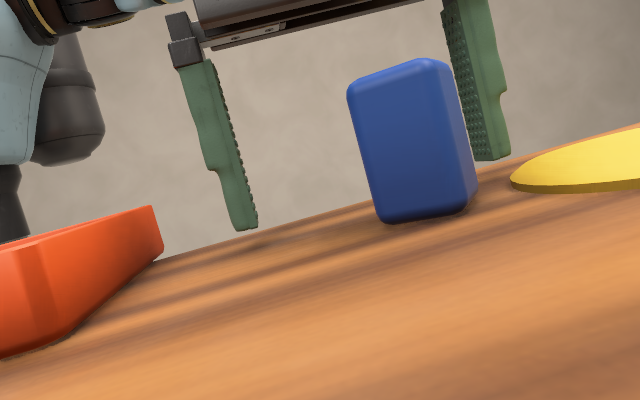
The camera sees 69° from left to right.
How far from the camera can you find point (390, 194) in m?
0.165

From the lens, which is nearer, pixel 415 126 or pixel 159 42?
pixel 415 126

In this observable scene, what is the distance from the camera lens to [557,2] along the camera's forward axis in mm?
3467

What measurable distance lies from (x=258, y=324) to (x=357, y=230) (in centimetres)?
8.5

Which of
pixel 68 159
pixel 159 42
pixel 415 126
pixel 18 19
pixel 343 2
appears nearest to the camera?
pixel 415 126

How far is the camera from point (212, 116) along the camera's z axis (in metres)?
0.197

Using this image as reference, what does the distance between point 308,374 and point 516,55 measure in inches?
151.26

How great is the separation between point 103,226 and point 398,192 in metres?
0.117

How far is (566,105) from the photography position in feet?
11.581

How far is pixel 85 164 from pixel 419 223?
3385mm

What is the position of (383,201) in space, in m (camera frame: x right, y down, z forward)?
(0.023, 0.001, 0.167)

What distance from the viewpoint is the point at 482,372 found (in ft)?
0.199

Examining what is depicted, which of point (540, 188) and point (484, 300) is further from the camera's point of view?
point (540, 188)

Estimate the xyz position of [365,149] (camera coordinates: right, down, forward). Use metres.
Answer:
(0.016, -0.018, 0.166)

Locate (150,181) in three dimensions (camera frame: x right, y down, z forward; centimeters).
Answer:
(-115.9, -12.7, 319.1)

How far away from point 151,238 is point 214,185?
306.7 cm

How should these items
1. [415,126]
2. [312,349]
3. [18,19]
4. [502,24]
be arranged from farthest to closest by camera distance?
[502,24]
[18,19]
[415,126]
[312,349]

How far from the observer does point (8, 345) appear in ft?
0.426

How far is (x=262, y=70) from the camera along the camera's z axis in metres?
3.235

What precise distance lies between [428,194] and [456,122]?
2.8cm

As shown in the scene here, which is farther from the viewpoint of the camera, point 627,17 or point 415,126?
point 627,17

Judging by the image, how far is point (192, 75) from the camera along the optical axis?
0.195m

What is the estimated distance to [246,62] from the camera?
321.8 centimetres
